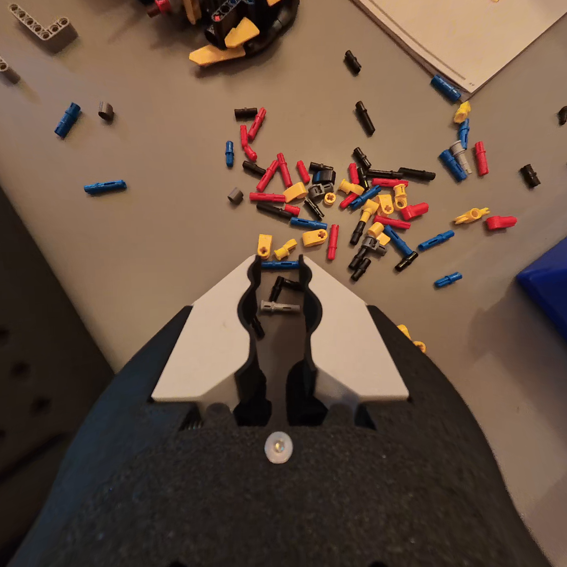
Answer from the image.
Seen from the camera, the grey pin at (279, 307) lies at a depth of 145 millimetres.
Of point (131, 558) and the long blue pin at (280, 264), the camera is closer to point (131, 558).
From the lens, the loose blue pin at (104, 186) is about 153 millimetres away.
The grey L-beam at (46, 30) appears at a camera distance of 163 millimetres.
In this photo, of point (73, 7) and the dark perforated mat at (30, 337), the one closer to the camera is the dark perforated mat at (30, 337).
